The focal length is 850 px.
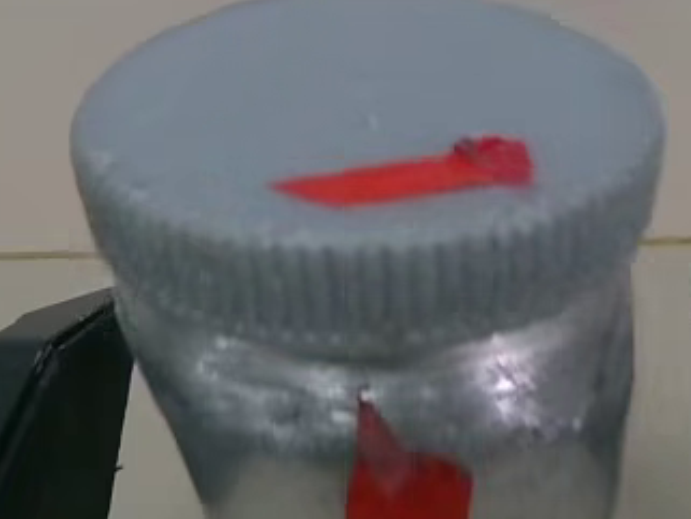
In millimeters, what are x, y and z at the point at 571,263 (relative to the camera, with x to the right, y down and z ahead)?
(18, 0, 66)

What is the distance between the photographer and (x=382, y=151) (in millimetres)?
60

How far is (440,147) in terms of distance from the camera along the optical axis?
0.201ft

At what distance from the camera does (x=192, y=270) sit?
0.057 metres

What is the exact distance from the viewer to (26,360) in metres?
0.072

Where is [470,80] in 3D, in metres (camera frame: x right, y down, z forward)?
(0.010, -0.014, 0.069)

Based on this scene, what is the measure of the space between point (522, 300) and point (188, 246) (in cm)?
2.4

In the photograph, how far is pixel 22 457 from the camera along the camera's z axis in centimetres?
6.5

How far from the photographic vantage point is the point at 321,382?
5.9cm

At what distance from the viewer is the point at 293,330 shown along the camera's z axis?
0.187ft

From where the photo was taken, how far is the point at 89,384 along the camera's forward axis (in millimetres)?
79

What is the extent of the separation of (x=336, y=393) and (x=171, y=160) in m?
0.020

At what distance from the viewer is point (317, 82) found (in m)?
0.066

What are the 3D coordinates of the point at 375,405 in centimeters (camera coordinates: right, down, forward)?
(0.2, 1.0, 6.0)
